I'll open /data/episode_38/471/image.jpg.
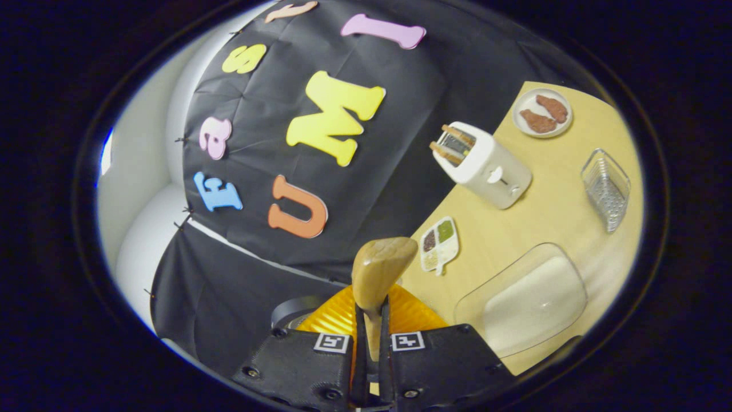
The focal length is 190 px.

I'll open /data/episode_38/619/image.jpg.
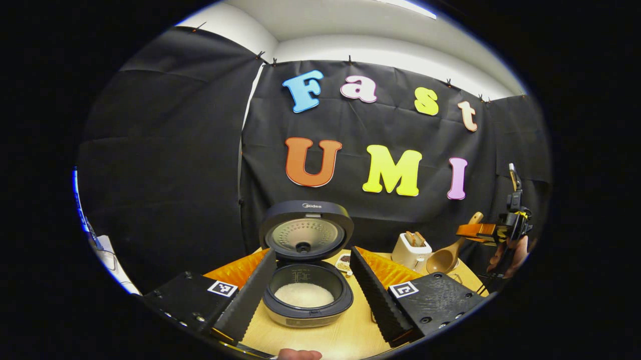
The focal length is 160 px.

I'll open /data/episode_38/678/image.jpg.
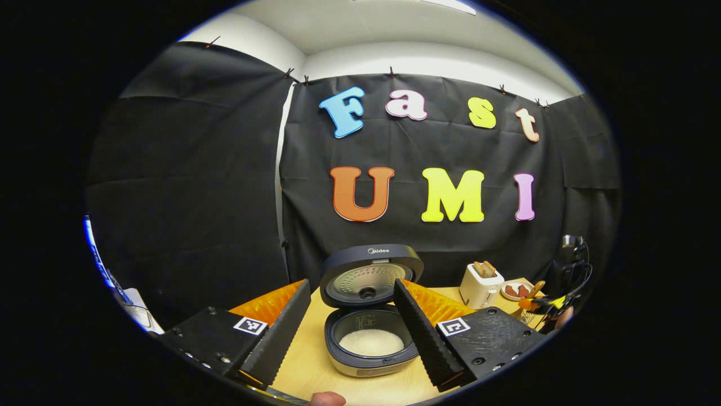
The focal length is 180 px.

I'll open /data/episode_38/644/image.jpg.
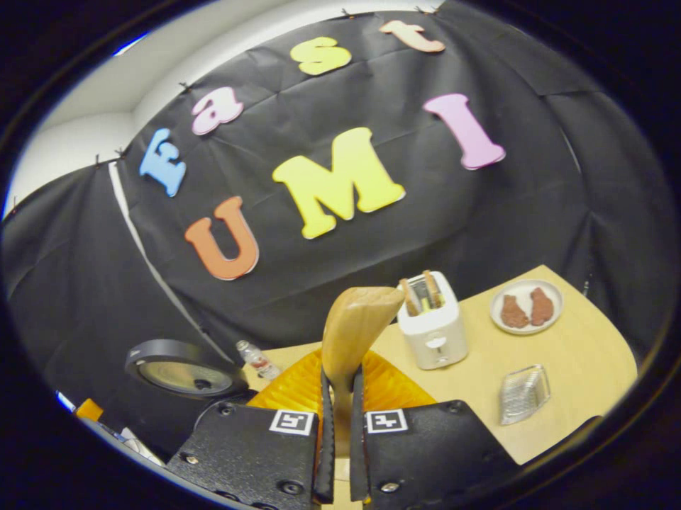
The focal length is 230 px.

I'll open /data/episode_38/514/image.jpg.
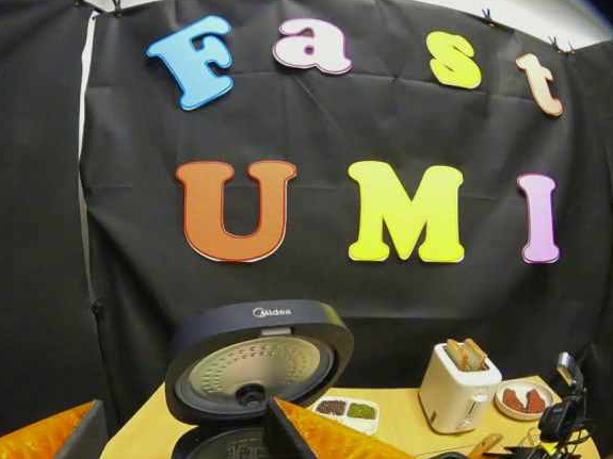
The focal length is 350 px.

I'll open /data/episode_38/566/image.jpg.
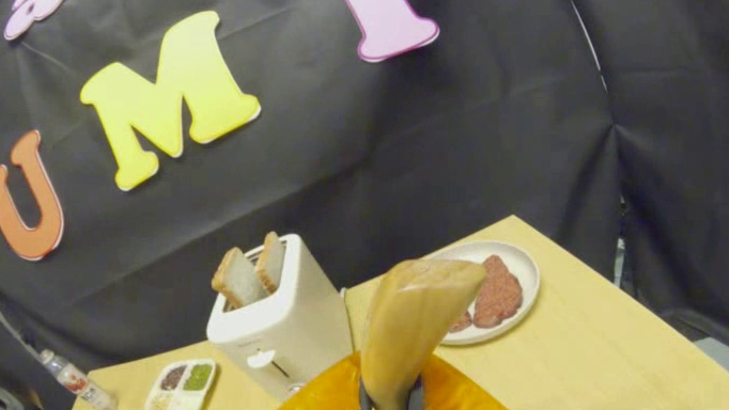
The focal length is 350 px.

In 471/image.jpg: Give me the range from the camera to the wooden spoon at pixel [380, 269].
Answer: 0.091 m
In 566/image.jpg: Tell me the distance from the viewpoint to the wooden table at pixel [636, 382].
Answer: 0.210 m
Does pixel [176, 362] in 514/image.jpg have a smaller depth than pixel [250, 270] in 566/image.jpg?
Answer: yes
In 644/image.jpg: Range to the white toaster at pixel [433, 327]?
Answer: 0.386 m
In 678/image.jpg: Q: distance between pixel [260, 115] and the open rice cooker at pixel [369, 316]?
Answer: 1.034 m
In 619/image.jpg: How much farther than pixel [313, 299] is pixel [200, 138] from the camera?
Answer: 0.237 m
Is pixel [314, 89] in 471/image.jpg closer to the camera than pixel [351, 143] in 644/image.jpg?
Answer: yes
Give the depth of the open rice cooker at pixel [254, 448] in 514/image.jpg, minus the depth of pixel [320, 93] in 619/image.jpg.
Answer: -0.439 m
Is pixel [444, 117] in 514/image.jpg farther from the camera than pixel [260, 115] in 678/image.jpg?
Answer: yes
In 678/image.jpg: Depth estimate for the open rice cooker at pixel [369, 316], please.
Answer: 0.397 m
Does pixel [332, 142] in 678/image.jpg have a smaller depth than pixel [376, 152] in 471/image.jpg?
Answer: no
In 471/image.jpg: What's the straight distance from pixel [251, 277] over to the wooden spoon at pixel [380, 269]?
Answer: 1.116 m
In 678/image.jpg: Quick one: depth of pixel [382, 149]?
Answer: 0.861 m
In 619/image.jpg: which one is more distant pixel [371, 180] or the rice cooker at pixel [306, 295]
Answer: pixel [371, 180]
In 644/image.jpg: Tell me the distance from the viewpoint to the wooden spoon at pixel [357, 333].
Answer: 0.094 m
